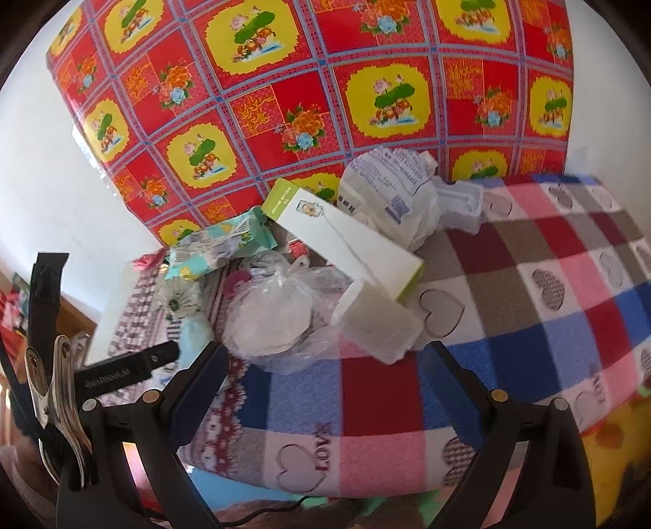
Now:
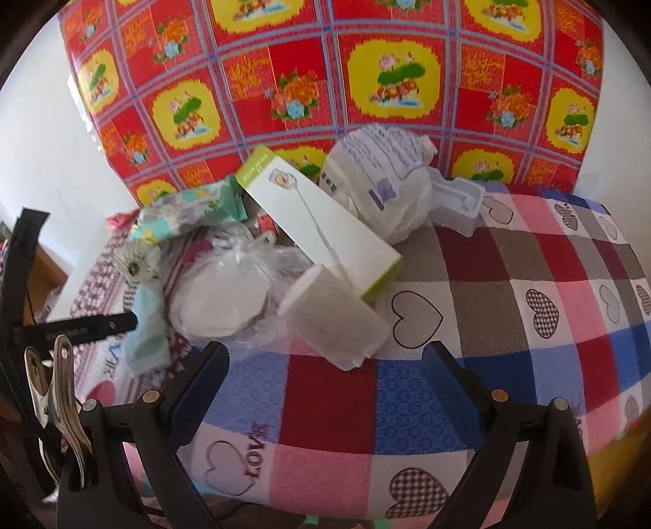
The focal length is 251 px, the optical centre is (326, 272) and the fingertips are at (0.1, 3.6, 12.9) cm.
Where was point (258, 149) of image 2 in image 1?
[279, 182]
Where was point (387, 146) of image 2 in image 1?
[395, 167]
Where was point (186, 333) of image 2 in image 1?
[245, 356]
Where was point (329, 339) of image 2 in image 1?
[376, 339]
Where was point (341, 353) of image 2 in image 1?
[387, 350]
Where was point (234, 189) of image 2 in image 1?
[260, 220]
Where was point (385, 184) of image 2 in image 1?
[398, 200]
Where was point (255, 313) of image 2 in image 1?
[305, 328]
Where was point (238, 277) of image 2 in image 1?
[284, 300]
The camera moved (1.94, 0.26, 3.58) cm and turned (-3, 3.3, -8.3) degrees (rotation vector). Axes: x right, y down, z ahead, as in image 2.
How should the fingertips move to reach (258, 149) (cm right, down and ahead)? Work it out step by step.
Match in image 1: (279, 182)
Lens distortion: too large to triangulate
Depth ≈ 25.2 cm
Right of the camera ≈ -7.6 cm
Down from the camera ≈ -14.0 cm
From the fingertips = (right, down, depth) − fingertips = (-7.6, -14.0, 25.2) − (0.1, 3.6, 12.9) = (-7.7, -17.6, 12.3) cm
Between the fingers? no
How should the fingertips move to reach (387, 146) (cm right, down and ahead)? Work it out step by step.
Match in image 1: (395, 167)
Lens distortion: too large to triangulate
Depth ≈ 21.3 cm
Right of the camera ≈ 5.8 cm
Down from the camera ≈ -12.0 cm
From the fingertips = (right, down, depth) − fingertips = (5.8, -12.0, 21.3) − (0.1, 3.6, 12.9) = (5.7, -15.6, 8.4) cm
Between the fingers? no
